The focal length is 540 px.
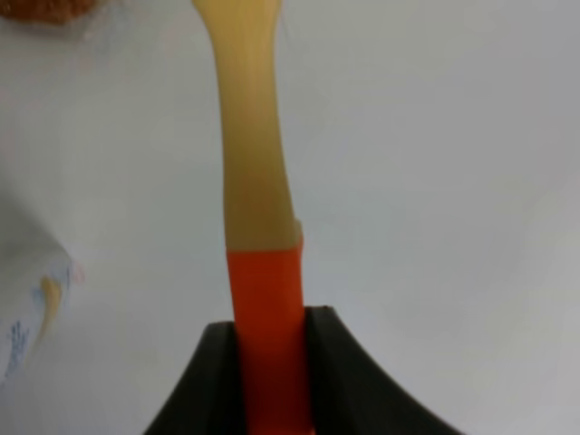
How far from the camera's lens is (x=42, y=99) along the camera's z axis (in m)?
0.305

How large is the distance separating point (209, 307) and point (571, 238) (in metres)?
0.220

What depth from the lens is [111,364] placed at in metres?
0.318

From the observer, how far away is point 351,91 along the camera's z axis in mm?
318

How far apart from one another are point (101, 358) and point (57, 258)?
2.47 inches

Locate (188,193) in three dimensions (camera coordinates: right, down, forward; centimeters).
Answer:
(-5.8, -1.6, 31.5)

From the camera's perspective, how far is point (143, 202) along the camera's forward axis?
1.030 ft

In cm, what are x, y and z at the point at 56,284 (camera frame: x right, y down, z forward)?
(-13.0, 3.5, 31.0)

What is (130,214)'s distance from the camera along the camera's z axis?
1.029 feet

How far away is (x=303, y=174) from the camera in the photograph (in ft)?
1.046

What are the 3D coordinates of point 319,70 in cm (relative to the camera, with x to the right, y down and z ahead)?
(1.8, -8.7, 31.6)

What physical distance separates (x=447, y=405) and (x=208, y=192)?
0.629 ft

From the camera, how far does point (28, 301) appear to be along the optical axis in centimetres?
30.7

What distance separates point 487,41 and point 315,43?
100 millimetres

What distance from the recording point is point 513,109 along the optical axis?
1.064 ft

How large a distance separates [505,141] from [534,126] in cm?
1.9

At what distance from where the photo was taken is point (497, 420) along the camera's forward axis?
0.335 metres

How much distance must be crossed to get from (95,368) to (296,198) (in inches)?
6.00
